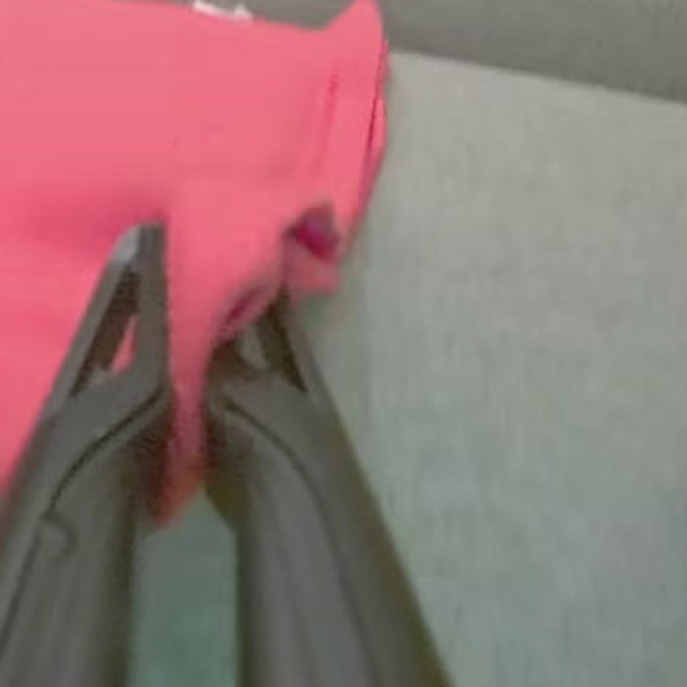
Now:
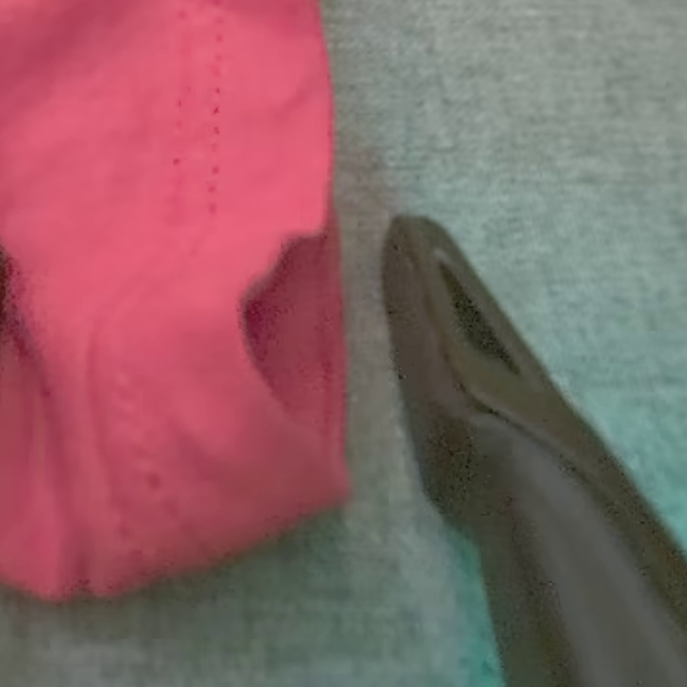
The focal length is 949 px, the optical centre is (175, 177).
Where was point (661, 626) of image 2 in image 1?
on the gripper
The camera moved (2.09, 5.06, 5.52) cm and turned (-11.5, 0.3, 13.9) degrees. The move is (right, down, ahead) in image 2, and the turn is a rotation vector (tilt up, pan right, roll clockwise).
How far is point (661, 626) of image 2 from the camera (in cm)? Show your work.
Same point in image 1: it moves with the camera, so can't triangulate
Depth by eye ≈ 6.2 cm
